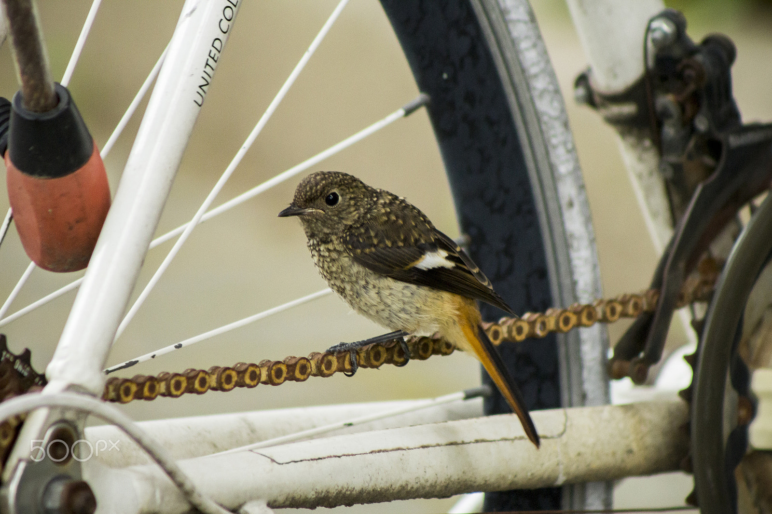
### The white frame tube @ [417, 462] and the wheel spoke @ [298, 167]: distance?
0.172 m.

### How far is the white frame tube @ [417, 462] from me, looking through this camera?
0.557 m.

